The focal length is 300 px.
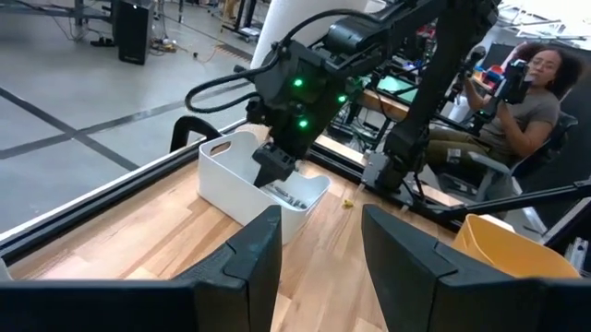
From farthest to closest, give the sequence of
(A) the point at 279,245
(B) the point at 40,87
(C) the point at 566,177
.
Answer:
(C) the point at 566,177
(B) the point at 40,87
(A) the point at 279,245

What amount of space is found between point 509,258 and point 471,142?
1391 millimetres

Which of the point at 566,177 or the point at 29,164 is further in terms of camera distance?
the point at 566,177

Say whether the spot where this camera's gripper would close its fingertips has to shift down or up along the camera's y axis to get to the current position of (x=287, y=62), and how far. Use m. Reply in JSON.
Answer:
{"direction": "up", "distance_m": 0.142}

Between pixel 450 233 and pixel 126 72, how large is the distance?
3276 millimetres

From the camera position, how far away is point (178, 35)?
4629 millimetres

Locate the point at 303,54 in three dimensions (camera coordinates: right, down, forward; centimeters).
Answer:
(0.7, -13.4, 35.1)

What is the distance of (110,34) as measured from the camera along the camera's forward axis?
3.427m

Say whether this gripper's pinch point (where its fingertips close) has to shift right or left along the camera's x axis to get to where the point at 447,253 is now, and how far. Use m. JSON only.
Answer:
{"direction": "right", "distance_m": 0.024}

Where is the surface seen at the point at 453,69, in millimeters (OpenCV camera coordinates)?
(277, -175, 526)

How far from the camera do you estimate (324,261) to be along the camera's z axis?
0.467 m

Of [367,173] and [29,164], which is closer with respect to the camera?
[367,173]

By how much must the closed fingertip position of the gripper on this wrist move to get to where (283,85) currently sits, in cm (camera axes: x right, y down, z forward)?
(-2.7, -11.7, 24.3)

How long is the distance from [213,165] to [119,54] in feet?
11.477

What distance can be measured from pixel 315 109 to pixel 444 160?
165.7cm

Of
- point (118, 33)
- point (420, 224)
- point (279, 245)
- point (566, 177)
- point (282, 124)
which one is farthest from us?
point (118, 33)

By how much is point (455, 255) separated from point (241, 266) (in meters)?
0.048

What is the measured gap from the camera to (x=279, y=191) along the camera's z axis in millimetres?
560

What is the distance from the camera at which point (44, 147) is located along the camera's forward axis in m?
1.718

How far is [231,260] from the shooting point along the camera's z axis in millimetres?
65

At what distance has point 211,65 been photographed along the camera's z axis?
13.051ft

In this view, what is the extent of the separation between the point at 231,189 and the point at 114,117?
7.251 feet

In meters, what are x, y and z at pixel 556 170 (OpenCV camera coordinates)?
(2.471, 0.017, 2.821)

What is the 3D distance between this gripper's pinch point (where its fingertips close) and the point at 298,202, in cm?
43.9

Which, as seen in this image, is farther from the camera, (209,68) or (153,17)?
(209,68)

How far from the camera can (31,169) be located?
154.9 centimetres

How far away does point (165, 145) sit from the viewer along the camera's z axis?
213.4 cm
